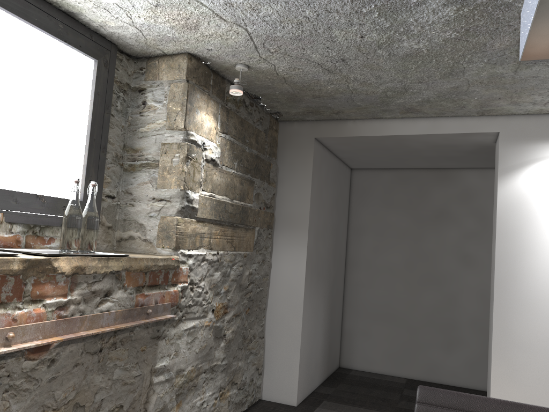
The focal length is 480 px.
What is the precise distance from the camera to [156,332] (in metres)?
2.29

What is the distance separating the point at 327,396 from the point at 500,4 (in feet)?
9.99

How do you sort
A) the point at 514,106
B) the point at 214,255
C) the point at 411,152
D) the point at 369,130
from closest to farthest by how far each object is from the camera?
the point at 214,255
the point at 514,106
the point at 369,130
the point at 411,152

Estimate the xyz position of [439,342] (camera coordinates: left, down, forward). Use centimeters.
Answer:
(-155, 128, 445)

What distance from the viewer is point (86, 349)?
6.08 ft

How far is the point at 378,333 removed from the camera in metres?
4.66

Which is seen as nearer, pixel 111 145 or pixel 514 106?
pixel 111 145

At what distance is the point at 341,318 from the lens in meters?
4.79

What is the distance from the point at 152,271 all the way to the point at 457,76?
190cm

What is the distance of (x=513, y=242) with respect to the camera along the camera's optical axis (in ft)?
10.2

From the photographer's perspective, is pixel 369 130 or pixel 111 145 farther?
pixel 369 130

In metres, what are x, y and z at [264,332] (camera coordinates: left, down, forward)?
(0.08, 0.97, 3.64)

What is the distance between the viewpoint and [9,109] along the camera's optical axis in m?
1.95

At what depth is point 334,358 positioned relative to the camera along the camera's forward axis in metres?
4.55

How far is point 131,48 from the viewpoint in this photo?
8.29 feet

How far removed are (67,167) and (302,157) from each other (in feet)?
6.16

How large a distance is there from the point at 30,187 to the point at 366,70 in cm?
177

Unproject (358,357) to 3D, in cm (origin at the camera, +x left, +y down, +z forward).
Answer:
(-83, 149, 471)

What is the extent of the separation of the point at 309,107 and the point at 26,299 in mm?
2303

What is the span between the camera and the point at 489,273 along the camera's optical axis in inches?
172

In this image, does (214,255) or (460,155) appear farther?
(460,155)

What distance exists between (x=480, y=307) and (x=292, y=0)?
11.6 ft

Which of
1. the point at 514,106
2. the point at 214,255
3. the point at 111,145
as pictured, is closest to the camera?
the point at 111,145
